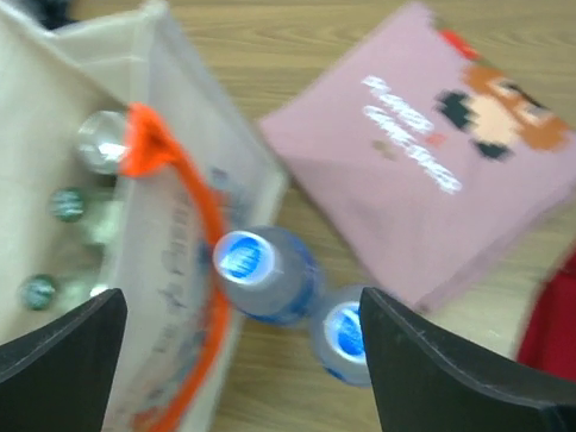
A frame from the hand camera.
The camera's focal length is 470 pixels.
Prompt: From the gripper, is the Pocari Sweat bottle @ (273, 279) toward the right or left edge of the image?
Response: Right.

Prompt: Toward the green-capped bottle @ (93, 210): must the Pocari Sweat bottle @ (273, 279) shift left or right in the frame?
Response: Left.

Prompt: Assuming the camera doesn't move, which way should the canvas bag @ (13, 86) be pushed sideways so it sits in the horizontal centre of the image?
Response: Right.

